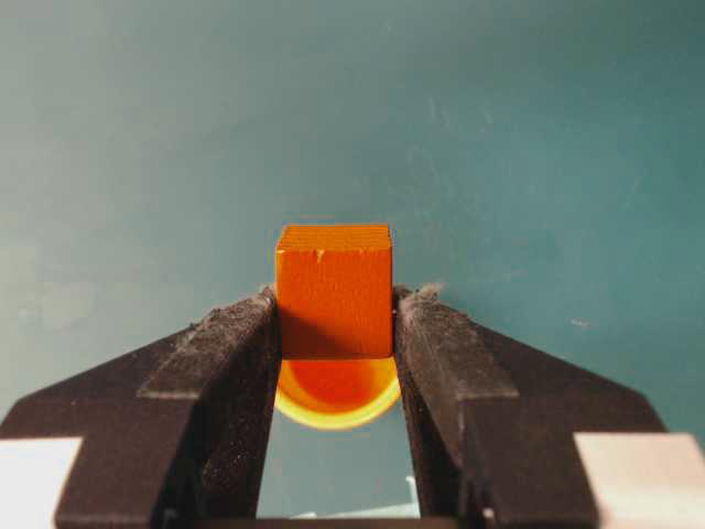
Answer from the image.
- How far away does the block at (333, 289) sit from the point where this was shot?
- 0.149 meters
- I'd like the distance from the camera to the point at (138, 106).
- 0.353 meters
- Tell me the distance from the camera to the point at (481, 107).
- 0.345 meters
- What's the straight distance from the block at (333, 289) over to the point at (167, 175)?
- 0.220 meters
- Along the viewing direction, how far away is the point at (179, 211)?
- 0.342 meters
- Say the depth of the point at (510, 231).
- 0.333 meters
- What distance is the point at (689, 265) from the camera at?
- 0.327 meters
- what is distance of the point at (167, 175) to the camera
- 0.346 meters
